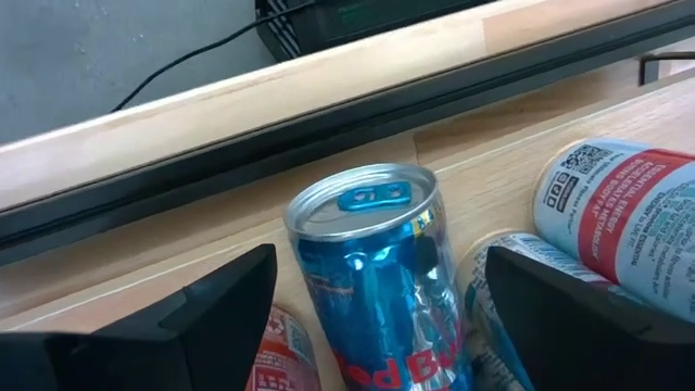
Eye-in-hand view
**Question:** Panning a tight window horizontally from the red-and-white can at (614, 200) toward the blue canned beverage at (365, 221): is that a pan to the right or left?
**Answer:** left

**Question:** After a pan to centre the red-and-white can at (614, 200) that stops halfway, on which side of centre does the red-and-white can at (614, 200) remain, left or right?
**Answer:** right

